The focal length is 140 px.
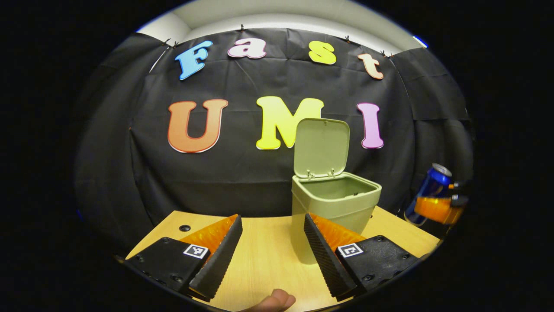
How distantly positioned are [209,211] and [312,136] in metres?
0.558

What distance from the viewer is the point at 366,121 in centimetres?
61.3

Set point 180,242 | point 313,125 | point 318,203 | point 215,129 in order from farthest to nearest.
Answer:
point 215,129
point 313,125
point 318,203
point 180,242

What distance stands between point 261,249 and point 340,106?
0.819m

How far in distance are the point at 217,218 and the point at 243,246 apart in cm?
21.9

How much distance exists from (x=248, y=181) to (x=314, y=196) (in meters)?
0.391

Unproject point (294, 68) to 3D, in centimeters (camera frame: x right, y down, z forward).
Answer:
(10.2, -55.5, 58.5)

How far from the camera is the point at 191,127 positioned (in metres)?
0.508

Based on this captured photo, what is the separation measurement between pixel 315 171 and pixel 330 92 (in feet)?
1.809

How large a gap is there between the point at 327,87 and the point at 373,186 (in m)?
0.637

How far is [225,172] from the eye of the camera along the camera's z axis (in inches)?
21.57

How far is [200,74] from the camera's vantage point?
0.494 m

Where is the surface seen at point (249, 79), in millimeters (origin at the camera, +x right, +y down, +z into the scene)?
(-123, -436, 553)

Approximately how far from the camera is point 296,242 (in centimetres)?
32.2

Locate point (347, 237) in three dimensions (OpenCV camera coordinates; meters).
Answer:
(0.061, 0.073, 0.087)

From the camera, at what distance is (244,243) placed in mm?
376

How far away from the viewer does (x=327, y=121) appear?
1.191 feet

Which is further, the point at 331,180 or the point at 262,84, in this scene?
the point at 262,84

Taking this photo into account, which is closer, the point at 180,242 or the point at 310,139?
the point at 180,242

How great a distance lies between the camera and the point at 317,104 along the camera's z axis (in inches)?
24.22

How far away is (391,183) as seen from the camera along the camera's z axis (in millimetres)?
596

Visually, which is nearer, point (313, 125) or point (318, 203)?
point (318, 203)

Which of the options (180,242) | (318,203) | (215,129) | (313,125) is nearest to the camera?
(180,242)
